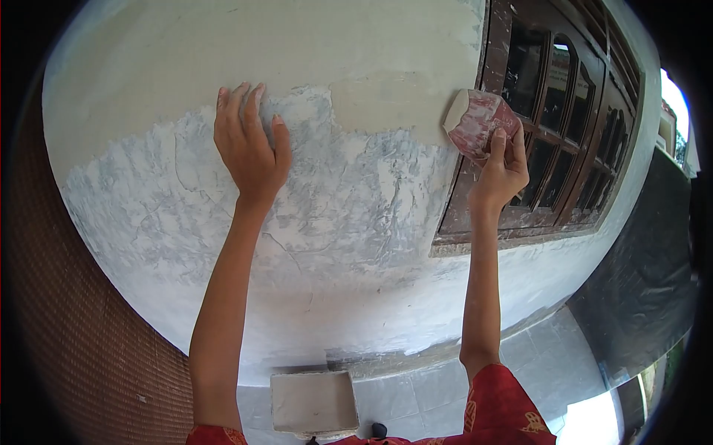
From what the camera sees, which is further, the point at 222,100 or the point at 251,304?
the point at 251,304

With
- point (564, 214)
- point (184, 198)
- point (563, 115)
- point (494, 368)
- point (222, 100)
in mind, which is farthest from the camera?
point (564, 214)

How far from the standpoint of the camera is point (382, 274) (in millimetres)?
480

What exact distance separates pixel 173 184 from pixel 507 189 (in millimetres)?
482

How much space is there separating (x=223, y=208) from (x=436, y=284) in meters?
0.51

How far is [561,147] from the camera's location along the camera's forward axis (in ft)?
1.23

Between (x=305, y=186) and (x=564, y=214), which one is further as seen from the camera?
(x=564, y=214)

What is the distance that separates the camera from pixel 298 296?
497mm

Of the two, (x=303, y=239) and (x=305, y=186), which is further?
(x=303, y=239)

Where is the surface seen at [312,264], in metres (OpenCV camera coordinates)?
(-0.084, 0.069, 0.430)

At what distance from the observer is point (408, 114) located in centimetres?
27.6

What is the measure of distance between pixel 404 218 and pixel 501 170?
19.1 cm

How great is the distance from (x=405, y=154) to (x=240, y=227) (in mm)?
245

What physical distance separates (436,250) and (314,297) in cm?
30.1

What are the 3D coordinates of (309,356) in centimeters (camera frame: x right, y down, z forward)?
(-18.5, 51.3, 79.7)

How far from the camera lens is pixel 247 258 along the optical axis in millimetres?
257

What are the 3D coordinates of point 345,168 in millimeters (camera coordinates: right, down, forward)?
(-15, -84, 315)

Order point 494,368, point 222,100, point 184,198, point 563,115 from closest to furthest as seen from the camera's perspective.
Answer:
point 222,100 → point 494,368 → point 184,198 → point 563,115

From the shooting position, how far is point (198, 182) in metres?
0.28

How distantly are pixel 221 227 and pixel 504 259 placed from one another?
0.70 m

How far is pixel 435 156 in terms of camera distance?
32.4 cm

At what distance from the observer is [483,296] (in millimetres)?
281

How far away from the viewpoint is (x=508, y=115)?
0.23m
